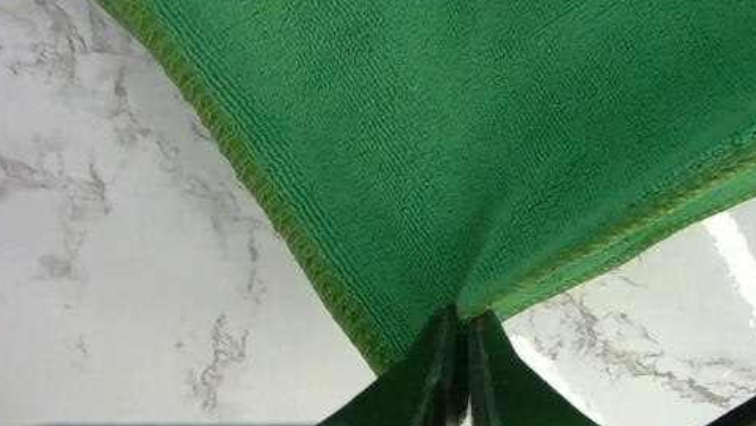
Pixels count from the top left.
* **the green towel at (478, 78) ahead of fingertips along the gripper's pointing direction (cm):** 5.0
* **lateral gap from the jaws to the green towel at (478, 78) (cm; count right as positive):** 0.4
